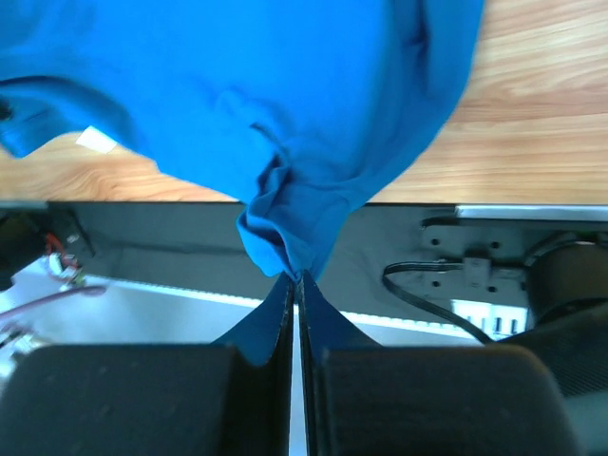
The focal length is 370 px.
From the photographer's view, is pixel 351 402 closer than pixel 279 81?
Yes

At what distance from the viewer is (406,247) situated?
296mm

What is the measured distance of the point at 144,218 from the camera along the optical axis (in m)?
0.41

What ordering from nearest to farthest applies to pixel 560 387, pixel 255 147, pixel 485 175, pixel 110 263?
pixel 560 387 < pixel 485 175 < pixel 255 147 < pixel 110 263

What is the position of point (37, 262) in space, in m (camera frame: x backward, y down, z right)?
(-0.568, 0.057, -0.410)

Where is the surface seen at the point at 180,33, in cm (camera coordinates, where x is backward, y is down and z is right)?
(-26.7, -14.1, -8.8)

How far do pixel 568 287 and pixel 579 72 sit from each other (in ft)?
0.38

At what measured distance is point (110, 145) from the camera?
0.37 m

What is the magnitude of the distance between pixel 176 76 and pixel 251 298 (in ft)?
0.77

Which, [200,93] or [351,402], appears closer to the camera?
[351,402]

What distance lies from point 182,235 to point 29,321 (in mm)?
544

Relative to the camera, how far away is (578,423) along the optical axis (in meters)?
0.14

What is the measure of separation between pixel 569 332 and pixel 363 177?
0.468 ft

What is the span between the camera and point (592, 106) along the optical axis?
0.20 m

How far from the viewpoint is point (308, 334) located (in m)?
0.08

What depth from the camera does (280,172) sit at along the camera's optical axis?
0.836 ft

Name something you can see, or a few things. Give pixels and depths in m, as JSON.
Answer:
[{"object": "teal cloth", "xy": [285, 114], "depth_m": 0.260}]

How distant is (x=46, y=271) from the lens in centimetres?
57.0
